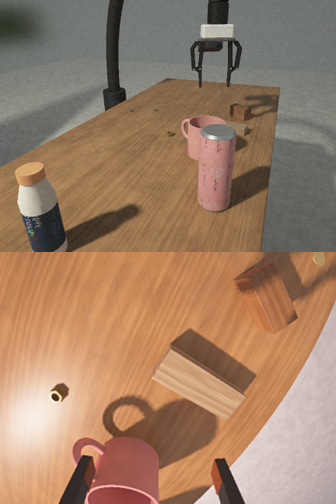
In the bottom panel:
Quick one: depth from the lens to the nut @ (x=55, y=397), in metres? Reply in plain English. The depth of the nut @ (x=55, y=397) is 0.217 meters.
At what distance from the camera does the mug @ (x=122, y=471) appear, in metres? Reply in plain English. The mug @ (x=122, y=471) is at a depth of 0.192 meters.
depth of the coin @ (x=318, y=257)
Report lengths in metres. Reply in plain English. In this image, the depth of the coin @ (x=318, y=257) is roughly 0.166 meters.
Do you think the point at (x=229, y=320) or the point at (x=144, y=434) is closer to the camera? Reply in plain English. Comparing the point at (x=229, y=320) and the point at (x=144, y=434), the smaller distance from the camera belongs to the point at (x=229, y=320).
